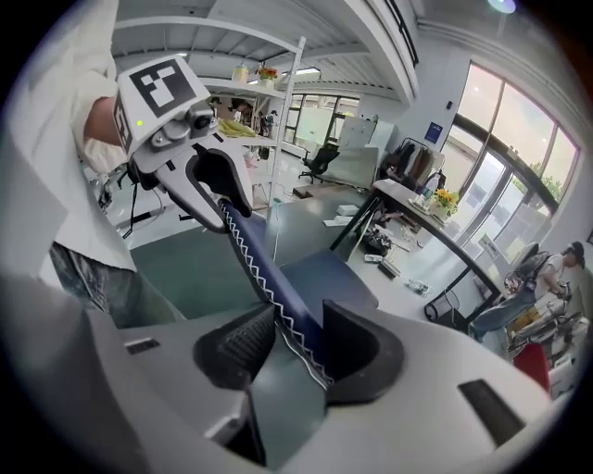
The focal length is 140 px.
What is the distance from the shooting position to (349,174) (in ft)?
10.853

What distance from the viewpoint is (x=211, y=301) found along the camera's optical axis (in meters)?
0.770

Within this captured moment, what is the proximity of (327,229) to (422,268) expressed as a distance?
140.6 centimetres

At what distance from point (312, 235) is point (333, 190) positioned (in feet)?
5.531

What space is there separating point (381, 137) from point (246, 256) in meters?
3.929

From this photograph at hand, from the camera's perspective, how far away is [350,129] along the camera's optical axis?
3.087 m

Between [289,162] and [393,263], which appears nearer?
[393,263]

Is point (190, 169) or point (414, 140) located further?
point (414, 140)

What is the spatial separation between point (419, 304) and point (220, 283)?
1.790 meters

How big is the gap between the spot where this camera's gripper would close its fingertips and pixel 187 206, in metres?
0.132

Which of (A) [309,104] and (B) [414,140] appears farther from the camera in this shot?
(A) [309,104]

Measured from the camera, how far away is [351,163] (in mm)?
3245

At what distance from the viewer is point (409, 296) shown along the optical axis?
109.1 centimetres

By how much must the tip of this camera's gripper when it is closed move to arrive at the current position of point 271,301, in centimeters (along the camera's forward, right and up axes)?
(0.4, -1.6, -0.7)

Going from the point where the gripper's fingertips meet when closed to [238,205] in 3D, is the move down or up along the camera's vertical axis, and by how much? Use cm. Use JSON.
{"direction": "up", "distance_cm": 8.9}

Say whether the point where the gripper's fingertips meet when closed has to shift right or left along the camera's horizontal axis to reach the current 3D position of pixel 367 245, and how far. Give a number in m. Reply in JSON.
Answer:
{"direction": "right", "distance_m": 0.796}

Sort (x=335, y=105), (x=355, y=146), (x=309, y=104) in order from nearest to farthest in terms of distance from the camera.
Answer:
(x=355, y=146) → (x=335, y=105) → (x=309, y=104)

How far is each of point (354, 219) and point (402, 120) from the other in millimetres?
3678

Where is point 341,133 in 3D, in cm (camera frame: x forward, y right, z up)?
(331.9, 119.3, 273.3)

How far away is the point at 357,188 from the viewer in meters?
3.021

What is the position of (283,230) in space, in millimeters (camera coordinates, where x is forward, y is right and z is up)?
(1412, -158, 18)

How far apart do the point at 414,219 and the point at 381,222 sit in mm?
1537

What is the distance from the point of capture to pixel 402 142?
2.535m

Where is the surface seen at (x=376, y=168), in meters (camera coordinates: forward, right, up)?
(2.885, 1.848, 1.491)

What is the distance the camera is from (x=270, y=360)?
0.637m

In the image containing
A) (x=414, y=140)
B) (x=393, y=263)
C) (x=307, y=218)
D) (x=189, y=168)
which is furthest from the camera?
(x=414, y=140)

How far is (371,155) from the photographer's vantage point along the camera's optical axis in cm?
288.4
